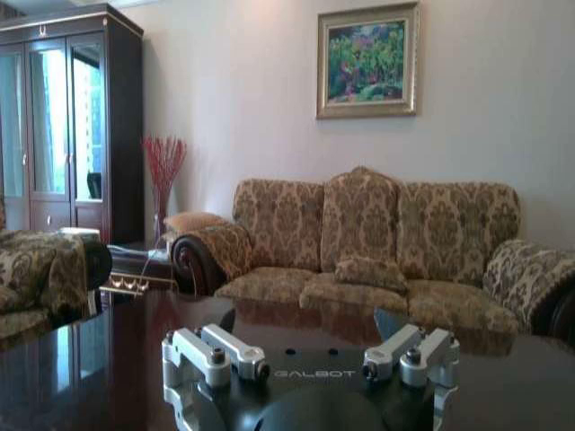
In the real scene, point (x=10, y=198) and the sofa at (x=368, y=242) are separated by 3.48 m, point to point.
The estimated depth of the sofa at (x=368, y=242) from the camera is 2.08 m.
Point (x=542, y=136) has a depth from the camera of 2.07 m.
Point (x=429, y=211) sits 1.99 m from the camera.
The camera depth at point (x=255, y=89) is 2.64 m.
Point (x=483, y=77) lies at roughly 2.15 m from the camera.
